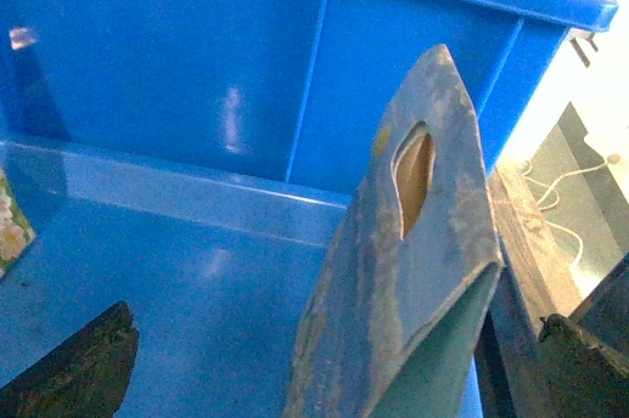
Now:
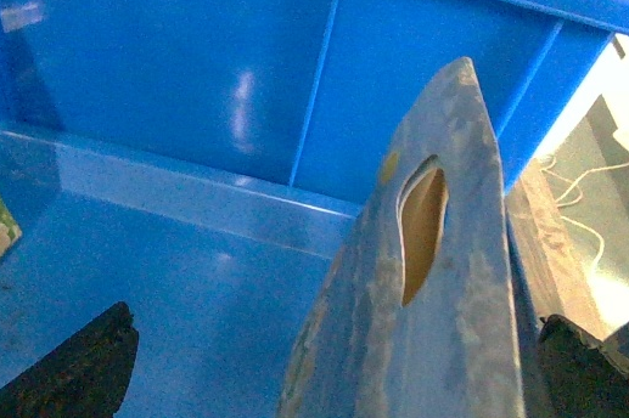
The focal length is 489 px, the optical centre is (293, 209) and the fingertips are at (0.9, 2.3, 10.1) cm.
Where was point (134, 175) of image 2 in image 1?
[136, 178]
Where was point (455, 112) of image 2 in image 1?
[436, 86]
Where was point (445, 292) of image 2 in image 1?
[439, 208]
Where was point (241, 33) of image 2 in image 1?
[234, 42]
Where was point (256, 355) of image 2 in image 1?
[261, 339]
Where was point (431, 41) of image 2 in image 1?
[410, 42]
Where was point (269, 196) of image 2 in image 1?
[266, 191]
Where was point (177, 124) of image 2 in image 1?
[175, 129]
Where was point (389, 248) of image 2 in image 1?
[387, 203]
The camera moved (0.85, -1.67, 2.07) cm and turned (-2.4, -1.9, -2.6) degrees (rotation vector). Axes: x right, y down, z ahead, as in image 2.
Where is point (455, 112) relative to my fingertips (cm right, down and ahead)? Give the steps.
In image 1: (436, 86)
Lens distortion: small
Without the rotation = (436, 86) rotated by (2.4, 1.9, 2.6) degrees = (462, 70)
Disparity in y = 70 - 112 = -42 px
Pixels from centre = 70 - 209 = -139 px
Depth = (focal length * move down - pixels from centre * move ahead) / disparity = (489 * (-1.67) - (-139) * 2.07) / (-42) = (-816.63 - (-287.73)) / (-42) = -528.9 / (-42) = 12.6 cm
Right of the camera = (x - centre x) * depth / focal length = (455 - 293) * 12.6 / 489 = 4.2 cm
Down from the camera = (y - centre y) * depth / focal length = (112 - 209) * 12.6 / 489 = -2.5 cm
Offset = (right, down, depth) - fingertips = (4.2, -2.5, 12.6) - (0.9, 2.3, 10.1) = (3.3, -4.8, 2.5) cm
Between the fingers? no
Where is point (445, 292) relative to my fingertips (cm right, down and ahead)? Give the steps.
In image 1: (439, 208)
Lens distortion: small
Without the rotation = (439, 208) rotated by (2.4, 1.9, 2.6) degrees = (457, 194)
Disparity in y = 194 - 292 = -98 px
Pixels from centre = 194 - 209 = -15 px
Depth = (focal length * move down - pixels from centre * move ahead) / disparity = (489 * (-1.67) - (-15) * 2.07) / (-98) = (-816.63 - (-31.05)) / (-98) = -785.58 / (-98) = 8.0 cm
Right of the camera = (x - centre x) * depth / focal length = (445 - 293) * 8.0 / 489 = 2.5 cm
Down from the camera = (y - centre y) * depth / focal length = (292 - 209) * 8.0 / 489 = 1.4 cm
Offset = (right, down, depth) - fingertips = (2.5, 1.4, 8.0) - (0.9, 2.3, 10.1) = (1.6, -0.9, -2.1) cm
Between the fingers? no
